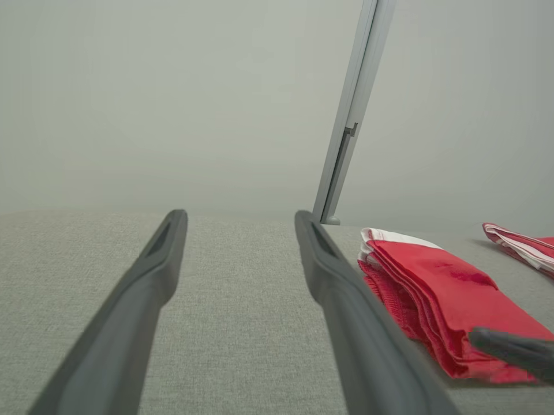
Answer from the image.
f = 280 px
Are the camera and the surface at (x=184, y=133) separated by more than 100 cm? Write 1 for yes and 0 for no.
0
